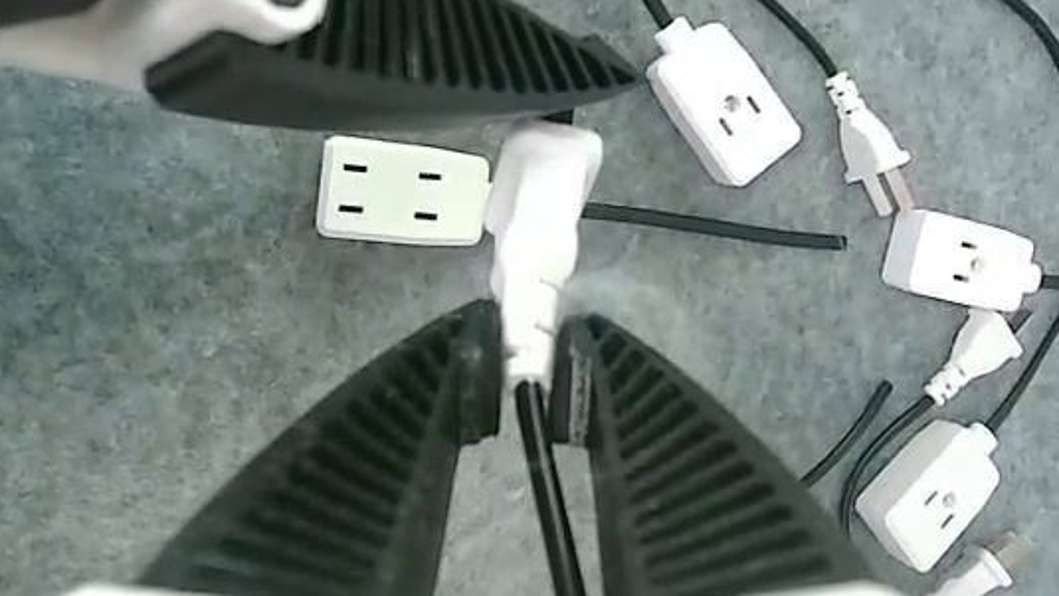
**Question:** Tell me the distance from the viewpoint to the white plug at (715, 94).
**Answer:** Approximately 290 mm.

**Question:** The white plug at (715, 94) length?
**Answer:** Approximately 57 mm.

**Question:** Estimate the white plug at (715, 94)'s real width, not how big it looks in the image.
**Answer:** Approximately 32 mm.

